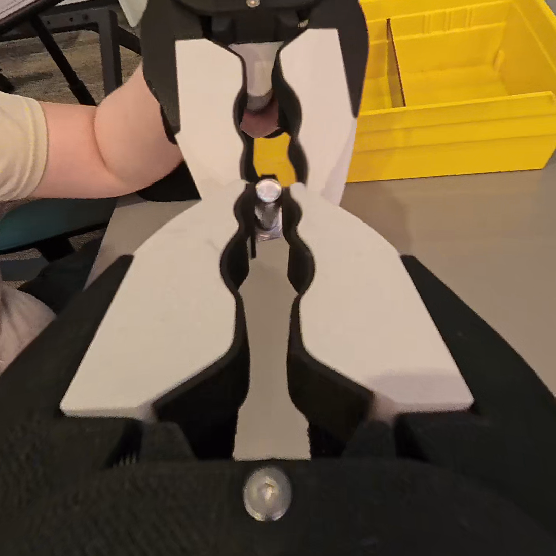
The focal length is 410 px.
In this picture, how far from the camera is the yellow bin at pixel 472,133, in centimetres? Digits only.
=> 34.9
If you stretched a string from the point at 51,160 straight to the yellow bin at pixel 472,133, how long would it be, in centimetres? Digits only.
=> 39.2
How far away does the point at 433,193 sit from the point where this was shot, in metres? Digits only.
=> 0.403
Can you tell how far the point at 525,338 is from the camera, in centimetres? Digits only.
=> 32.4
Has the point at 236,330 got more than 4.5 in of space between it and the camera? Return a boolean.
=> false
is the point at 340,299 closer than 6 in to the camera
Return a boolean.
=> true
